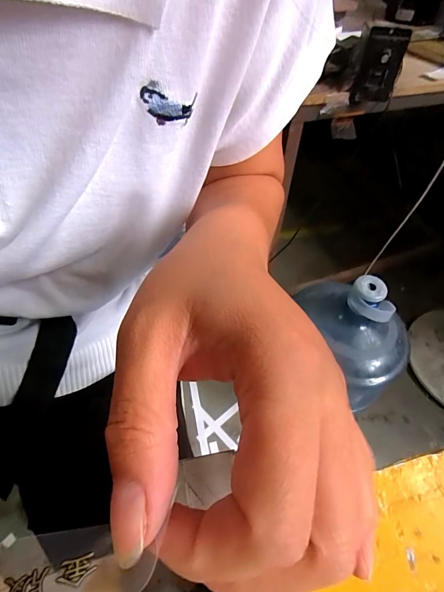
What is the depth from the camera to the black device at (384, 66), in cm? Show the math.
Edge pixels: (392, 26), (367, 102)
Real size across the line of sight ~ 12.4 cm
Apparent size = sqrt((392 - 367)**2 + (102 - 26)**2) = 80 px
Focal length ~ 340 px
Depth = focal length * real size / apparent size = 340 * 12.4 / 80 = 52.7 cm
